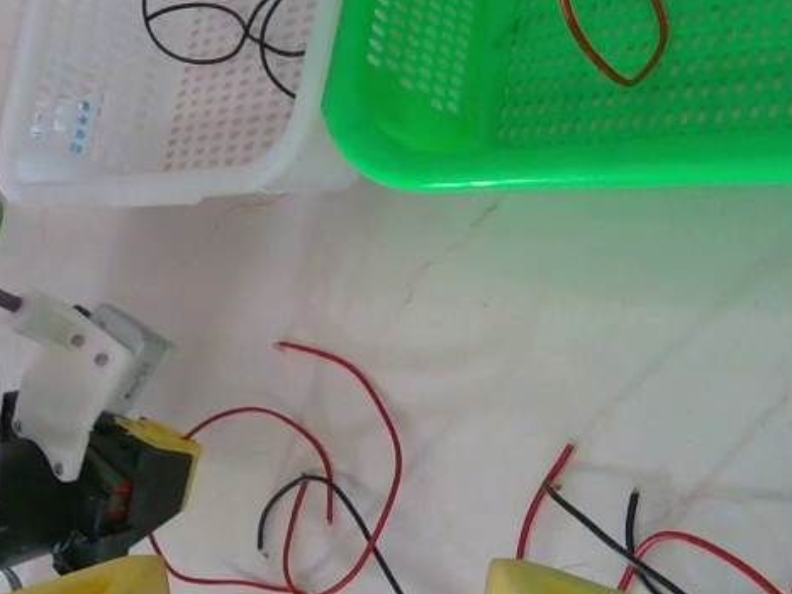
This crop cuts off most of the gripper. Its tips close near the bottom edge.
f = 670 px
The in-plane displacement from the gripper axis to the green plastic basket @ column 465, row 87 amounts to 7.3 cm to the right and 3.9 cm up.
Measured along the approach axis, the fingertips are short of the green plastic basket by 30.3 cm.
